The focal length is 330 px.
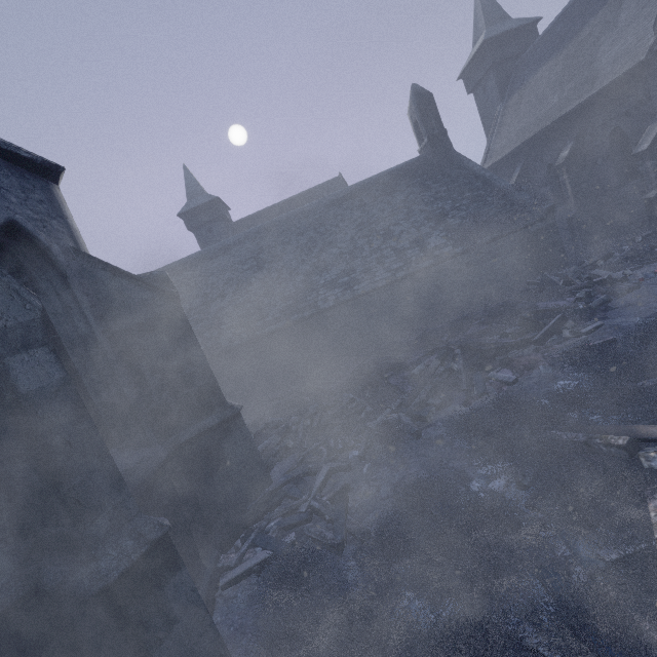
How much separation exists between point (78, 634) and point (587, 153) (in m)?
24.1

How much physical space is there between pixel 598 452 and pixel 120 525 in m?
5.97

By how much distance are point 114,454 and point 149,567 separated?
8.40 feet

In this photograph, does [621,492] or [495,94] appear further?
[495,94]

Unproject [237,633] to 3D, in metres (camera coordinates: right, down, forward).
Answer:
(-1.26, 4.24, 4.56)

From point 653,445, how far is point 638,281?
9032 millimetres

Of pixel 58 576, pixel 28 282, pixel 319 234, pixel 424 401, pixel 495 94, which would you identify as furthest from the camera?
pixel 495 94

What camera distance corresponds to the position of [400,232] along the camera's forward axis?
17.4 metres

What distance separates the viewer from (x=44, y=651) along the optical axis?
3.20 m

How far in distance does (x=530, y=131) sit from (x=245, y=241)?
1859 centimetres

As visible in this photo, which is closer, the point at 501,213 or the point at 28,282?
the point at 28,282

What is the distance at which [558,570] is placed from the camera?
3590 millimetres

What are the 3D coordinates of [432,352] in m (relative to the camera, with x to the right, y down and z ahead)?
(3.39, 0.78, 10.68)

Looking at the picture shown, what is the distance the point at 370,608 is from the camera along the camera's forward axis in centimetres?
402

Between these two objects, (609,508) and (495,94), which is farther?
(495,94)

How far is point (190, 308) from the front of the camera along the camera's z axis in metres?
18.5

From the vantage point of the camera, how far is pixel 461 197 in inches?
699

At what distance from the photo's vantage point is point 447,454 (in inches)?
250

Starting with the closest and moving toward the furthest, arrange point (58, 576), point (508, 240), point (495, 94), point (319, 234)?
point (58, 576) < point (508, 240) < point (319, 234) < point (495, 94)

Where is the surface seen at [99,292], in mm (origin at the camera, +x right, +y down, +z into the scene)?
(-4032, -640, 5773)

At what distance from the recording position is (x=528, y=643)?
296 cm

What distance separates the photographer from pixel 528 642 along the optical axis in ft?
9.74

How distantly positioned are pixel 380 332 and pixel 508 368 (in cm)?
790
